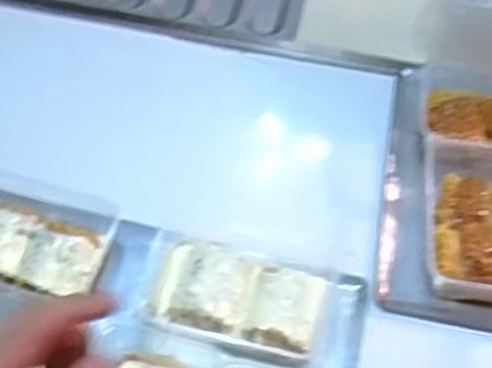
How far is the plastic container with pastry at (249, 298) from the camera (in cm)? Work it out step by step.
Opposite edges: (150, 272), (322, 325)
Actual size ≈ 17.0 cm
Size in pixels = sqrt((322 - 150)^2 + (325 - 272)^2) = 180 px
Focal length ≈ 730 px
Distance from the camera = focal length * actual size / size in pixels = 730 * 17.0 / 180 = 68.9 cm
